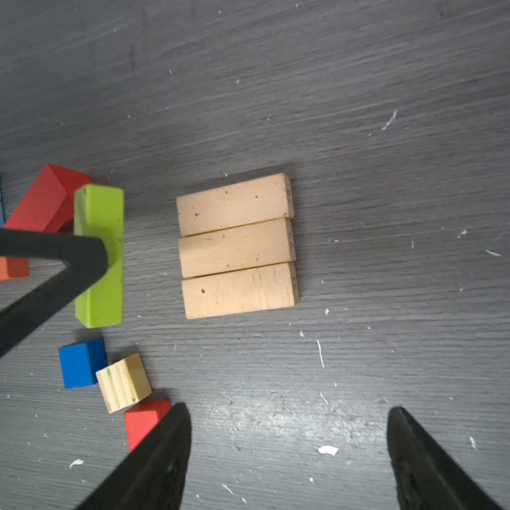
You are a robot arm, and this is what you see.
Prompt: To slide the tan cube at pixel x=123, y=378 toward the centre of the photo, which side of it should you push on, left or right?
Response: left

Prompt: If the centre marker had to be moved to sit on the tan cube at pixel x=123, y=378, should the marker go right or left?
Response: left

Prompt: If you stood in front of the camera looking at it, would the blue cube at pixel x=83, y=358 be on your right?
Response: yes

